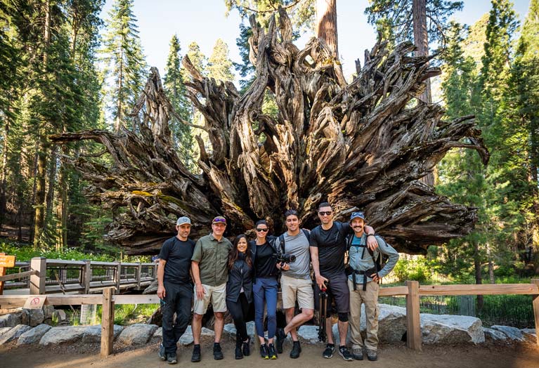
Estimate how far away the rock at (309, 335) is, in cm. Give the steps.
Endpoints: (298, 334), (318, 334)
Physical span: about 33.8 cm
Apparent span = 318 - 298 = 20 px
Focal length: about 320 px
Depth = focal length * physical span / apparent span = 320 * 33.8 / 20 = 540.8 cm
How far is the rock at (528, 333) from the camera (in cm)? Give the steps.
Endpoints: (520, 331), (535, 331)
Physical span: about 26.3 cm
Apparent span = 535 - 520 = 15 px
Depth = focal length * physical span / apparent span = 320 * 26.3 / 15 = 561.1 cm
